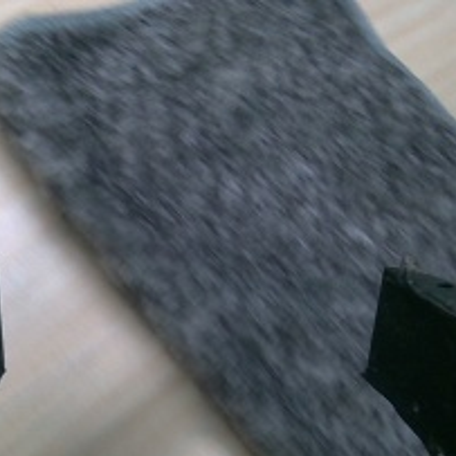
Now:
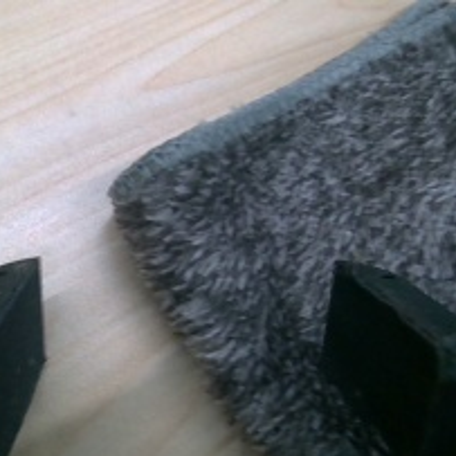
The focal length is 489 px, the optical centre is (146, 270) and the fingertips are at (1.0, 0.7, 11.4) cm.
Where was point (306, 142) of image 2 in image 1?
[125, 45]
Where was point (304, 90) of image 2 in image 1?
[123, 11]
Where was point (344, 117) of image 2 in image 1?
[156, 29]
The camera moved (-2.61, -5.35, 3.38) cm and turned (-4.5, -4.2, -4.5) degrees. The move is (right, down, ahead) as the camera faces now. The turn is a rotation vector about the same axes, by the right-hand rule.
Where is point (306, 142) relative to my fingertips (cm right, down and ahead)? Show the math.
Match in image 1: (125, 45)
Lens distortion: small
Corrected for the turn = (125, 45) rotated by (4.5, 4.2, 4.5) degrees = (181, -3)
Parallax in y = -3 - 142 = -145 px
Pixels from centre = -3 - 270 = -273 px
Depth = (focal length * move down - pixels from centre * move ahead) / parallax = (489 * (-5.35) - (-273) * 3.38) / (-145) = (-2616.15 - (-922.74)) / (-145) = -1693.41 / (-145) = 11.7 cm
Right of the camera = (x - centre x) * depth / focal length = (306 - 146) * 11.7 / 489 = 3.8 cm
Down from the camera = (y - centre y) * depth / focal length = (142 - 270) * 11.7 / 489 = -3.1 cm
From the fingertips = (right, down, depth) - fingertips = (3.8, -3.1, 11.7) - (1.0, 0.7, 11.4) = (2.8, -3.8, 0.3) cm
Would closing now pinch that exact spot? no
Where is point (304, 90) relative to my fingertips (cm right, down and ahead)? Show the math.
Match in image 1: (123, 11)
Lens distortion: small
Corrected for the turn = (123, 11) rotated by (4.5, 4.2, 4.5) degrees = (182, -40)
Parallax in y = -40 - 90 = -130 px
Pixels from centre = -40 - 270 = -310 px
Depth = (focal length * move down - pixels from centre * move ahead) / parallax = (489 * (-5.35) - (-310) * 3.38) / (-130) = (-2616.15 - (-1047.8)) / (-130) = -1568.35 / (-130) = 12.1 cm
Right of the camera = (x - centre x) * depth / focal length = (304 - 146) * 12.1 / 489 = 3.9 cm
Down from the camera = (y - centre y) * depth / focal length = (90 - 270) * 12.1 / 489 = -4.5 cm
From the fingertips = (right, down, depth) - fingertips = (3.9, -4.5, 12.1) - (1.0, 0.7, 11.4) = (2.9, -5.2, 0.7) cm
Would closing now pinch that exact spot? no
